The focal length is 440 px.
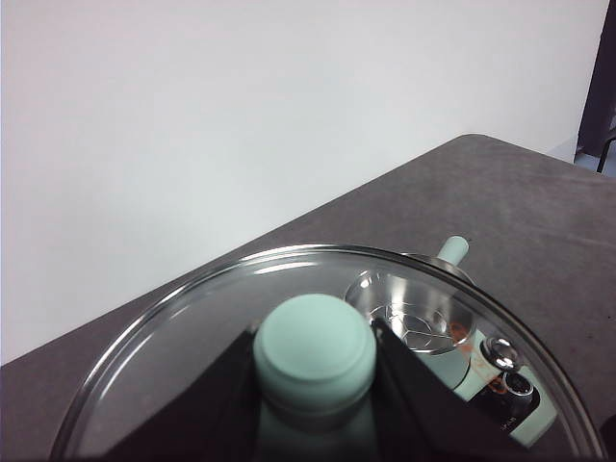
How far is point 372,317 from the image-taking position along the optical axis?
0.508 ft

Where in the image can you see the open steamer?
(408, 319)

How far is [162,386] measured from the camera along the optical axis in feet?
0.483

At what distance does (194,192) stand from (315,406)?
0.688 meters

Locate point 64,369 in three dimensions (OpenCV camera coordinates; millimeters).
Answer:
(-379, 208, 662)

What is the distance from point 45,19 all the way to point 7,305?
1.315 feet

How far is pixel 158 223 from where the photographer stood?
2.394 ft

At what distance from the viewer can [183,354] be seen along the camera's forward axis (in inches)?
6.09

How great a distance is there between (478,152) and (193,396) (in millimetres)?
1087

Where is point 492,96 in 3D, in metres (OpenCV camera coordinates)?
(0.465, -0.355, 1.155)

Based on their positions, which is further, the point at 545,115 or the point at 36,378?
the point at 545,115

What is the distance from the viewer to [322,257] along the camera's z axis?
18.0 centimetres

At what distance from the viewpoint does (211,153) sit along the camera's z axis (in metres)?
0.732

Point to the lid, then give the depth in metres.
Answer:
(182, 337), 0.158 metres

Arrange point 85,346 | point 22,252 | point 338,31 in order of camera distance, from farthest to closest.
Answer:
point 338,31 > point 85,346 > point 22,252

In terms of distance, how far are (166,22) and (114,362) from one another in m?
0.577

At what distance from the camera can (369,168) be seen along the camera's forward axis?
0.989 meters

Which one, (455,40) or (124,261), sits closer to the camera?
(124,261)

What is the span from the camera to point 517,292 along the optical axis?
69.1cm
